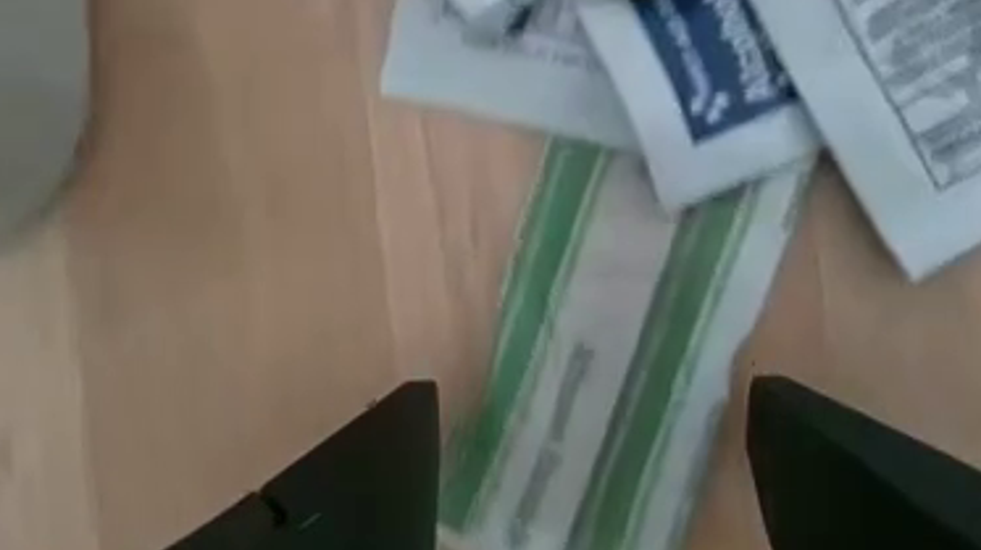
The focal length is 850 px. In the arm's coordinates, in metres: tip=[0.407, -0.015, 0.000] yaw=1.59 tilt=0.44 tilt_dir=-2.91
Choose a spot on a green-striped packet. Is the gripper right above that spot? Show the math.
Green-striped packet: at (622, 396)
Going straight down, the gripper lands at: (588, 405)
Error right in the image: about 0.004 m
Error up in the image: about 0.001 m
Image right, in the arm's axes = (cos(yaw), sin(yaw)) = (cos(1.59), sin(1.59)) = (-0.019, 1.000)
Image up, in the arm's axes = (-sin(yaw), cos(yaw)) = (-1.000, -0.019)
Move = error right * image right + error up * image up = 0.004 * (-0.019, 1.000) + 0.001 * (-1.000, -0.019) = (-0.001, 0.004) m
Target = tip + move = (0.407, -0.015) + (-0.001, 0.004) = (0.406, -0.011) m
Length of the move = sqrt((-0.001)^2 + 0.004^2) = 0.004 m
Lined up (within 0.02 m)? 0.004 < 0.02, so yes
